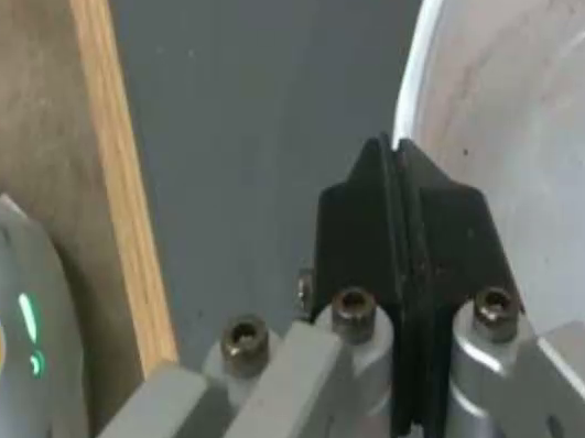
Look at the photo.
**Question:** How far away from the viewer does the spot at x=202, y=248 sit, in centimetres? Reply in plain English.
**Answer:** From the viewpoint of this photo, the spot at x=202, y=248 is 24.3 centimetres away.

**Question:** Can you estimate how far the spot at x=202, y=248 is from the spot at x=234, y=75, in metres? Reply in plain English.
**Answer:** The spot at x=234, y=75 and the spot at x=202, y=248 are 0.060 metres apart.

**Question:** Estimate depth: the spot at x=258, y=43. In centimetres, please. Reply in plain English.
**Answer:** The distance between the lens and the spot at x=258, y=43 is 24.7 centimetres.

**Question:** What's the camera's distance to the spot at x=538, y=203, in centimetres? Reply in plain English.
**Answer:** The camera sees the spot at x=538, y=203 at a depth of 23.3 centimetres.

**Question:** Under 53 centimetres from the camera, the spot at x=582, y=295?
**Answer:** yes

